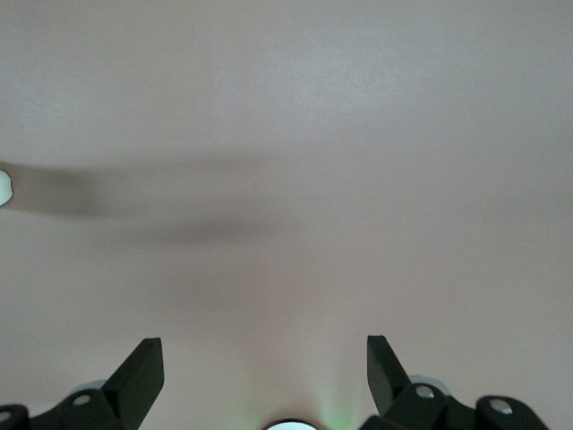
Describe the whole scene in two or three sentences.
Two black gripper fingers with metal screws reach in from the bottom of the view in front of a plain, pale greyish surface. A small white rounded object is partly visible at the left edge, with a soft shadow stretching away from it. At the bottom, between the fingers, is a bright white rounded shape with a dark rim and a faint green glow beside it.
the depth at the spot at pixel (277, 350)? No need to be exact.
about 26 in
From the camera, how far is the spot at pixel (546, 90)? No need to be exact.
about 21 in
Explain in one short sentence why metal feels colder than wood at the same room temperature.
Metal conducts heat away from your skin faster than wood does.
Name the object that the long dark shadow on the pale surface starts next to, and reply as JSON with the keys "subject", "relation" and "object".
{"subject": "dark shadow", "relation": "next to", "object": "small white rounded object at the left edge"}
Depth to the spot at pixel (387, 236), please. No need to be exact.
about 23 in
Depth to the can at (4, 186), please. No need to be exact.
about 21 in
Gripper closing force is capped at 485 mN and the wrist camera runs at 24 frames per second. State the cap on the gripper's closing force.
485 mN
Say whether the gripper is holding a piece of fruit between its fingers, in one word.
No
